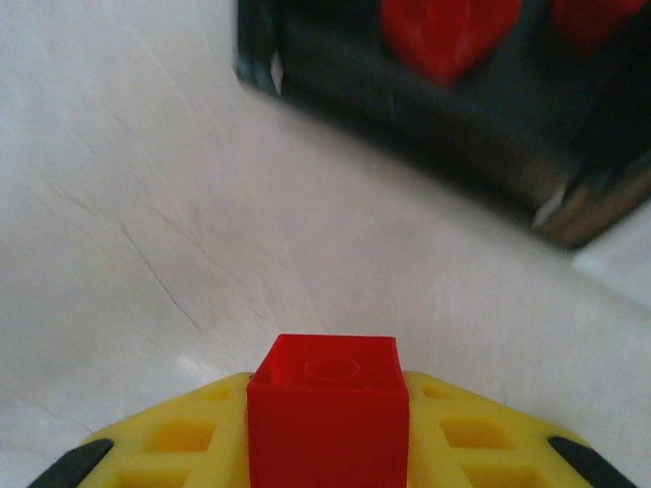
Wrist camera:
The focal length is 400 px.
Question: The black container @ (437, 132) — depth? Measure in millimetres.
Answer: The depth is 112 millimeters.

Question: distance camera the point at (209, 18)
Measure in millimetres.
Answer: It's 165 millimeters away.

Question: From the camera's viewpoint, is the point at (575, 238) closer in than the small red lego @ (326, 402)? Yes or no?
Answer: No

Question: Give the range difference of the point at (44, 261) relative to the point at (312, 106). Measure in millimetres.
Answer: 52 millimeters, approximately.

Question: How far does the camera sit from the point at (512, 450)? Measure in millimetres.
Answer: 59 millimeters.

Question: What distance is the point at (182, 72) from the camera at? Measure in millimetres.
Answer: Roughly 167 millimeters.

